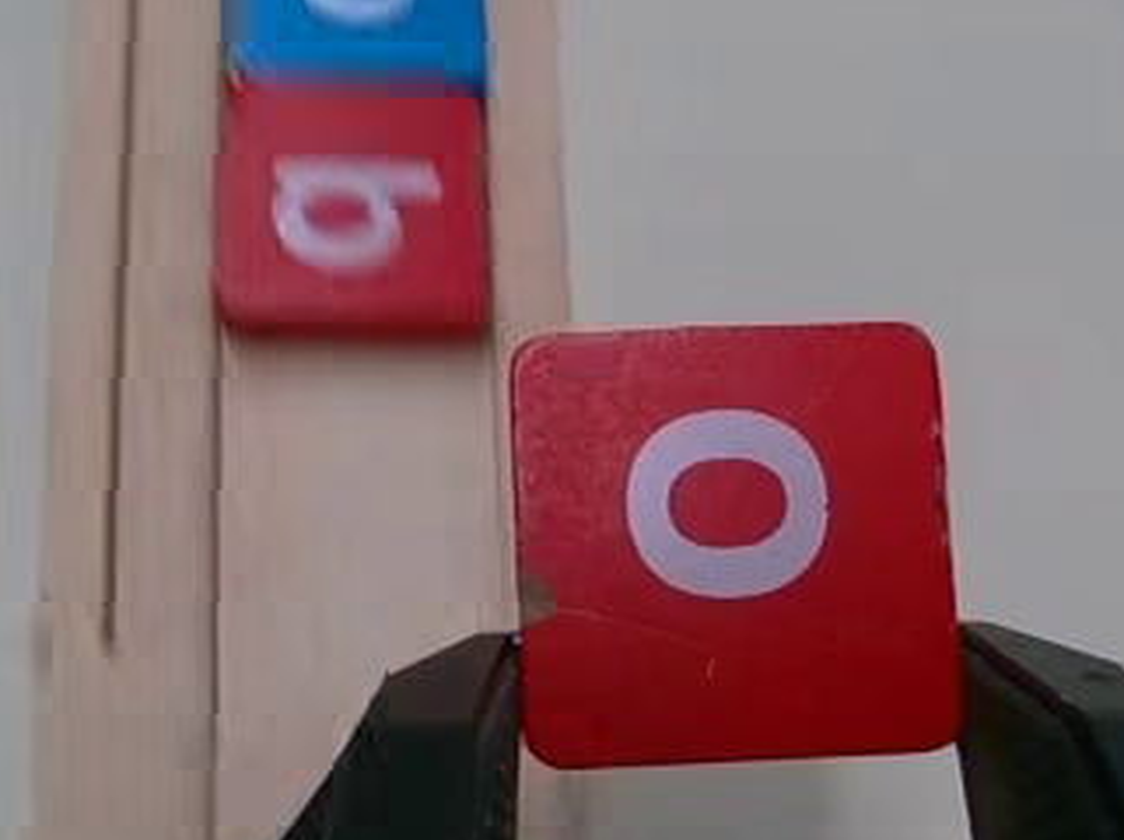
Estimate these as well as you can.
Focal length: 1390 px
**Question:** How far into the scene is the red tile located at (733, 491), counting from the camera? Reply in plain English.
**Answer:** Seen from the camera, the red tile located at (733, 491) lies at a depth of 3.7in.

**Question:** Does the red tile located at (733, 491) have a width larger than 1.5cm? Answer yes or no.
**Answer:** Yes.

